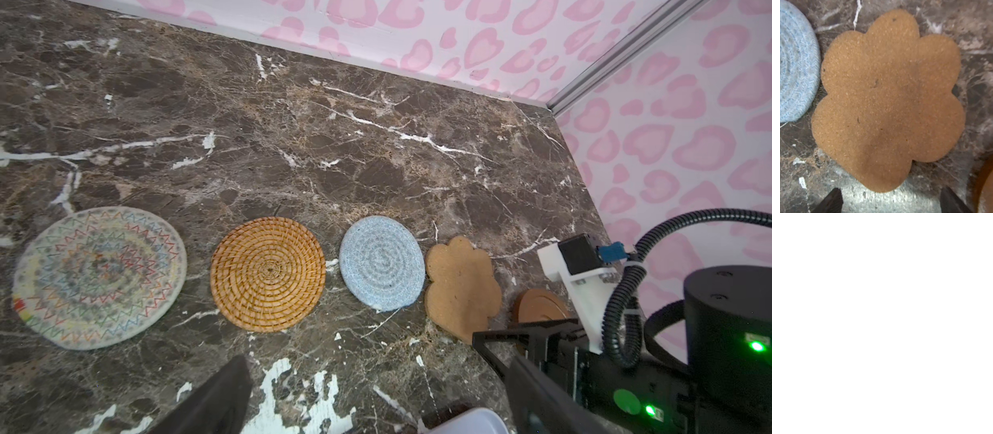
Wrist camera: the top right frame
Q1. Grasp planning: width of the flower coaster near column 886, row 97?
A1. 0.12 metres.

